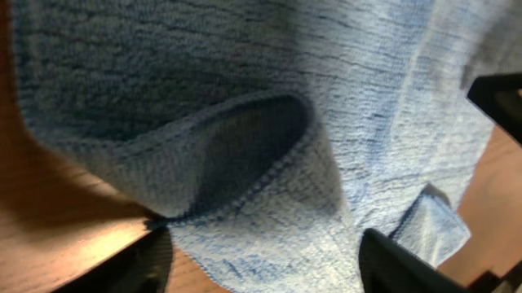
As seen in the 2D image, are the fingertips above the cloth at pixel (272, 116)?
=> no
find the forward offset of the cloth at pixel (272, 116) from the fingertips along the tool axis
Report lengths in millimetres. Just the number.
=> 29
